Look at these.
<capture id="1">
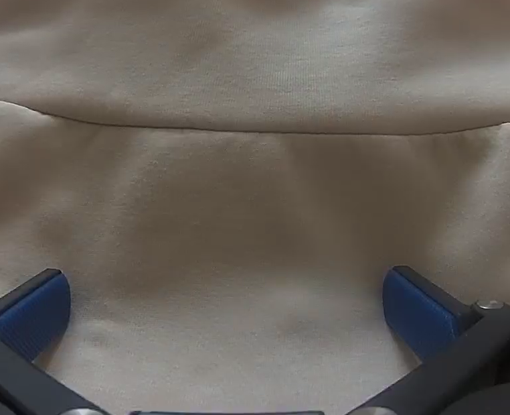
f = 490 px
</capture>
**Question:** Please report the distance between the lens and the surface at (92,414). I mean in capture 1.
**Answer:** 0.062 m, roughly.

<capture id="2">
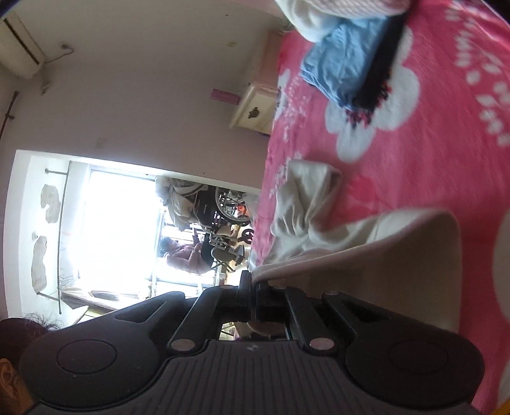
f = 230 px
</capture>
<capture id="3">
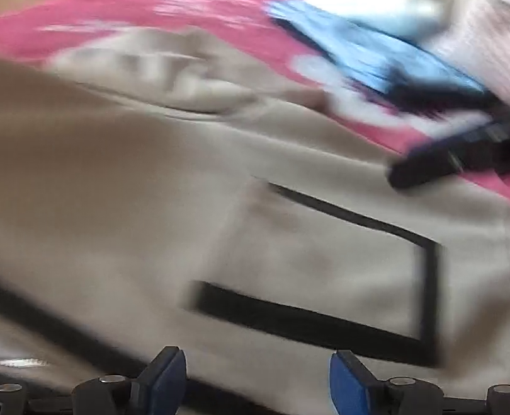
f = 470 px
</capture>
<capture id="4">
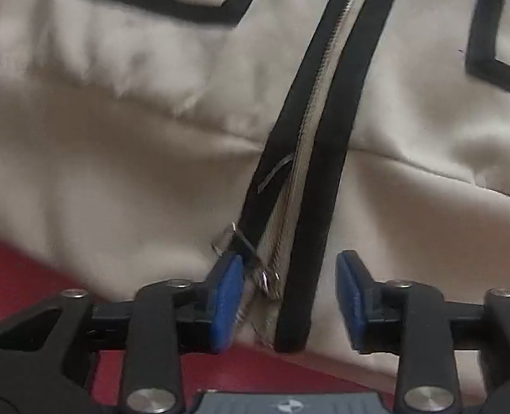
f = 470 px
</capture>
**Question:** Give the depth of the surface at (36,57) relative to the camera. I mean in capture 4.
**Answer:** Looks like 0.228 m.

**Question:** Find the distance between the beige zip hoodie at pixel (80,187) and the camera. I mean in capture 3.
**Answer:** About 0.250 m.

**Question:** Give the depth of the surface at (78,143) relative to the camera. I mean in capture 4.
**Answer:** About 0.219 m from the camera.

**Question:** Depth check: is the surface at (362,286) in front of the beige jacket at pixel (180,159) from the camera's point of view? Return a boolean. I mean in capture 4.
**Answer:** true

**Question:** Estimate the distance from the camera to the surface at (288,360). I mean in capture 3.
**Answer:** Maybe 0.194 m.

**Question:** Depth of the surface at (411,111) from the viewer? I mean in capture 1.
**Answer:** Roughly 0.173 m.

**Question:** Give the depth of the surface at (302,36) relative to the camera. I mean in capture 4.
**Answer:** 0.212 m.

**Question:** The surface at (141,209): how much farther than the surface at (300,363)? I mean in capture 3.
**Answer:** Approximately 0.057 m.

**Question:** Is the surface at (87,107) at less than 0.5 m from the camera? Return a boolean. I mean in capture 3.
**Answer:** true

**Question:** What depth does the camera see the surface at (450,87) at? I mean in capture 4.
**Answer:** Roughly 0.196 m from the viewpoint.

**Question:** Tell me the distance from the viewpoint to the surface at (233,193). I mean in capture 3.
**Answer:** It's roughly 0.273 m from the lens.

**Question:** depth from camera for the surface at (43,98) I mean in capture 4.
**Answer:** The camera is 0.226 m from the surface at (43,98).

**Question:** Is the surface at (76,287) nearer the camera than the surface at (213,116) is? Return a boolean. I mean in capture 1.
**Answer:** true

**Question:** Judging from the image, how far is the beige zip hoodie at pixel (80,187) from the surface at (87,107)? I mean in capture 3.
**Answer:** ~0.070 m

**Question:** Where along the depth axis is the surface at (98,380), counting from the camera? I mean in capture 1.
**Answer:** The camera is 0.131 m from the surface at (98,380).

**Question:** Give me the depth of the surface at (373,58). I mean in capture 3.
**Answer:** Roughly 0.519 m from the viewpoint.

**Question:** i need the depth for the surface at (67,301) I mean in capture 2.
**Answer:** 2.099 m.

